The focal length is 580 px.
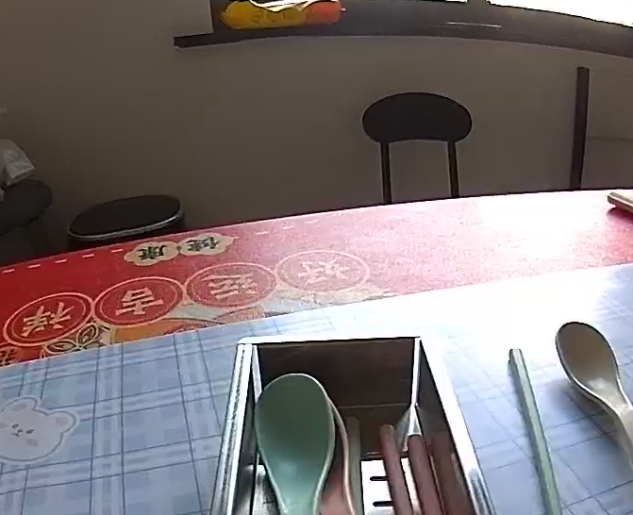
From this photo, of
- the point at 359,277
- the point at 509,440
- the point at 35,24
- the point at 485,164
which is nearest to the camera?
the point at 509,440

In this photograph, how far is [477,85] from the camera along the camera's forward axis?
1.37m

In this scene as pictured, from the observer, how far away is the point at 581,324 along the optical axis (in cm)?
32.6

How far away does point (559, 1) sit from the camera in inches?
59.81

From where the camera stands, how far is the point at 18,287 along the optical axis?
0.47 meters

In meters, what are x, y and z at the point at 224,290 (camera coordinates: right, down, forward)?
(-0.070, 0.025, 0.435)

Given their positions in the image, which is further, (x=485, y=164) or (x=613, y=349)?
(x=485, y=164)

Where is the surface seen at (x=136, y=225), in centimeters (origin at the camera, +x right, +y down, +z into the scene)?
(-33.1, -6.6, 104.6)

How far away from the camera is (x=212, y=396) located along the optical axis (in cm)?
30.9

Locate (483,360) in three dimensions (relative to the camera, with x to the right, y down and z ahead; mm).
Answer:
(100, 59, 333)

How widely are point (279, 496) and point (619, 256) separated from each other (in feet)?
1.36

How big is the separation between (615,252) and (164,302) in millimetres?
400

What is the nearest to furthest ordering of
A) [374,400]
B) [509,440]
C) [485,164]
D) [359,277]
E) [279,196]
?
1. [509,440]
2. [374,400]
3. [359,277]
4. [279,196]
5. [485,164]

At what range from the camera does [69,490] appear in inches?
9.43

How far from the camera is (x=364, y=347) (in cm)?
28.2

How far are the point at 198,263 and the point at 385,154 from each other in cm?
87.8

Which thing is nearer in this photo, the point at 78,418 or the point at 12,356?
the point at 78,418

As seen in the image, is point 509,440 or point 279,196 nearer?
point 509,440

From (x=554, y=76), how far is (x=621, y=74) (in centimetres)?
25.6

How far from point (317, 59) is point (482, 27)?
43.1 centimetres

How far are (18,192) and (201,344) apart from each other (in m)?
0.77

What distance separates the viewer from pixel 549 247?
502 mm

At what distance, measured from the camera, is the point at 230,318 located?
0.40 m
